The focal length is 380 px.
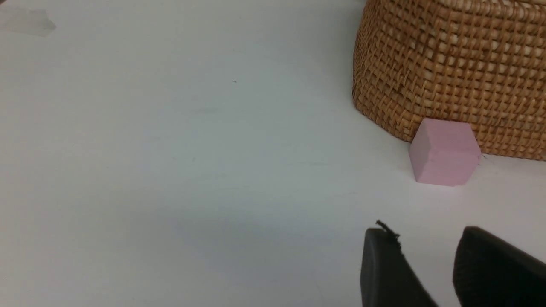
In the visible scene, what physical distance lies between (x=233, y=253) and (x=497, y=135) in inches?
8.92

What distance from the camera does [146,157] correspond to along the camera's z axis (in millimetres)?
301

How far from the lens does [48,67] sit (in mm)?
380

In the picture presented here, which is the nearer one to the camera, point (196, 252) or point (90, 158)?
point (196, 252)

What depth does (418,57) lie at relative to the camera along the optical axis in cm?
28.3

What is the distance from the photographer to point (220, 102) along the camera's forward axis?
359mm

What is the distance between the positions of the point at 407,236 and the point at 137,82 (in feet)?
0.913

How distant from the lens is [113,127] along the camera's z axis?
32.3 centimetres

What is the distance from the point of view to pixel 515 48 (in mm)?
262

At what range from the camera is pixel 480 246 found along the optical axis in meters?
0.104

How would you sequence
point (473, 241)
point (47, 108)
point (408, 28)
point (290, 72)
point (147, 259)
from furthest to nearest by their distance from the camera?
point (290, 72), point (47, 108), point (408, 28), point (147, 259), point (473, 241)

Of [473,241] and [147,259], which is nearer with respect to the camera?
[473,241]

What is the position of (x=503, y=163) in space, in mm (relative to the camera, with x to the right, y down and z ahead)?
(191, 4, 324)

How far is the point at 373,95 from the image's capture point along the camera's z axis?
0.334 meters

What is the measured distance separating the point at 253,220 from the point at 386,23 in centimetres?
18.2

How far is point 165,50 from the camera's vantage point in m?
0.419

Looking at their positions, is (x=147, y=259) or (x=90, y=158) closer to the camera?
(x=147, y=259)

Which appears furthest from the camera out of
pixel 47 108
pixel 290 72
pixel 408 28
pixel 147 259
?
pixel 290 72

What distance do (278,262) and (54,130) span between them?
215 mm

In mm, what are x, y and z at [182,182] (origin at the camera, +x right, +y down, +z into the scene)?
(-68, 18, 285)

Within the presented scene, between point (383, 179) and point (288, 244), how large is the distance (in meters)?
0.099

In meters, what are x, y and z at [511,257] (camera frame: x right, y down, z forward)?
(0.057, 0.024, 0.094)

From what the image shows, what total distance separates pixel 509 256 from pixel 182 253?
0.191 metres
